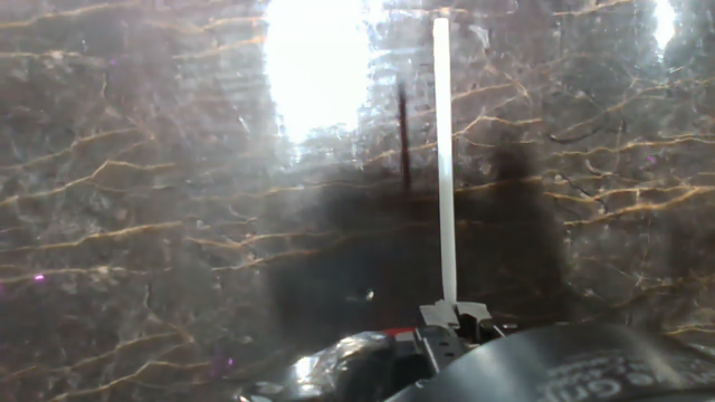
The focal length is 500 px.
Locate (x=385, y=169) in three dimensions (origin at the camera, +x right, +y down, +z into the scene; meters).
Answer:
(0.015, -0.025, 0.359)

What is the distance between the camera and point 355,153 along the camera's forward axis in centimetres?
35.5

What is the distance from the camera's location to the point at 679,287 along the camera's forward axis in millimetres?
388

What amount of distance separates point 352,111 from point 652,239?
0.243 m

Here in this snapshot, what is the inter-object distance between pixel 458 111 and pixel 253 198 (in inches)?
6.17

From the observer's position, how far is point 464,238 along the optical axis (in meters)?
0.371

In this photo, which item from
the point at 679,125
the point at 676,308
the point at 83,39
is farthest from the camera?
the point at 676,308

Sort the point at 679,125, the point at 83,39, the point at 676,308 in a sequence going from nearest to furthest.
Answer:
the point at 83,39 → the point at 679,125 → the point at 676,308

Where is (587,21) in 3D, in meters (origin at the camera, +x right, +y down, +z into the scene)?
(0.153, -0.126, 0.350)

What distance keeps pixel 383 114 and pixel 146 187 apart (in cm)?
17.1

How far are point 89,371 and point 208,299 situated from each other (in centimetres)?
10.1

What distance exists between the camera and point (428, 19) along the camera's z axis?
34.3 centimetres

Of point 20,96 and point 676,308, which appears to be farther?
point 676,308

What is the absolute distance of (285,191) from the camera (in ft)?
1.171

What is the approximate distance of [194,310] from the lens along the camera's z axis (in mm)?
367

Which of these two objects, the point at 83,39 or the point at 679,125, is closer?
the point at 83,39

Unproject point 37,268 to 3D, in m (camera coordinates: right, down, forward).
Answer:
(-0.229, 0.045, 0.355)

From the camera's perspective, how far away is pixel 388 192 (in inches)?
14.23

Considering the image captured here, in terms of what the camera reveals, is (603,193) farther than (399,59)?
Yes

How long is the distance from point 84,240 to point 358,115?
0.209 metres

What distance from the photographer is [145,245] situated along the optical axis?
14.05 inches

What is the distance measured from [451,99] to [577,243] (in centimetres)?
14.3

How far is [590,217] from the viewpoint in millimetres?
374
